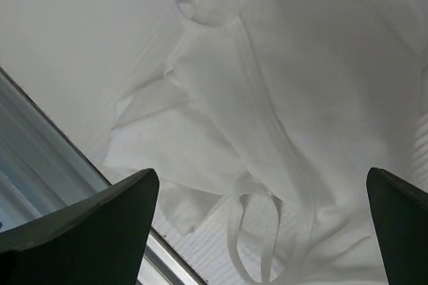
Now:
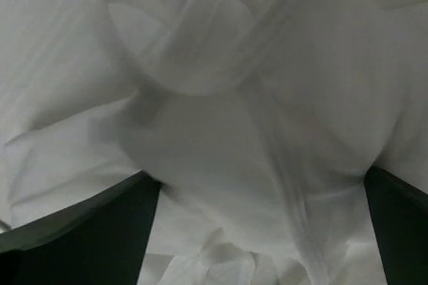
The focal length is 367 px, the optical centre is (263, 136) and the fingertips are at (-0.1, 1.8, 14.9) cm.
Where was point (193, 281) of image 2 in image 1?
[228, 226]
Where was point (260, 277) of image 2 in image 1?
[283, 227]
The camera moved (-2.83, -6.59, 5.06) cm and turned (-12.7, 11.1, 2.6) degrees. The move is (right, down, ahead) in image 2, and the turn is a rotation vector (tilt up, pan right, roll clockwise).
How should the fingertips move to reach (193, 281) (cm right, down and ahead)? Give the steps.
In image 1: (228, 226)
Lens distortion: small
With the camera's turn undone = (228, 226) rotated by (12.7, -11.1, -2.6) degrees = (158, 148)
Parallax in y = 148 - 281 = -133 px
Pixels from centre = 148 - 136 = 12 px
Depth = (focal length · move down - pixels from centre · move ahead) / parallax = (367 · (-6.59) - 12 · 5.06) / (-133) = (-2418.53 - 60.72) / (-133) = -2479.25 / (-133) = 18.6 cm
Right of the camera = (x - centre x) · depth / focal length = (193 - 263) · 18.6 / 367 = -3.5 cm
Down from the camera = (y - centre y) · depth / focal length = (281 - 136) · 18.6 / 367 = 7.3 cm
Offset = (right, down, depth) - fingertips = (-3.5, 7.3, 18.6) - (-0.1, 1.8, 14.9) = (-3.4, 5.5, 3.7) cm
Would the fingertips close on that exact spot? no
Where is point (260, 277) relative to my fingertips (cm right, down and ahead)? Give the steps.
In image 1: (283, 227)
Lens distortion: small
With the camera's turn undone = (283, 227) rotated by (12.7, -11.1, -2.6) degrees = (214, 145)
Parallax in y = 145 - 277 = -132 px
Pixels from centre = 145 - 136 = 9 px
Depth = (focal length · move down - pixels from centre · move ahead) / parallax = (367 · (-6.59) - 9 · 5.06) / (-132) = (-2418.53 - 45.54) / (-132) = -2464.07 / (-132) = 18.7 cm
Right of the camera = (x - centre x) · depth / focal length = (260 - 263) · 18.7 / 367 = -0.2 cm
Down from the camera = (y - centre y) · depth / focal length = (277 - 136) · 18.7 / 367 = 7.2 cm
Offset = (right, down, depth) - fingertips = (-0.2, 7.2, 18.7) - (-0.1, 1.8, 14.9) = (-0.1, 5.4, 3.8) cm
Would the fingertips close on that exact spot? no
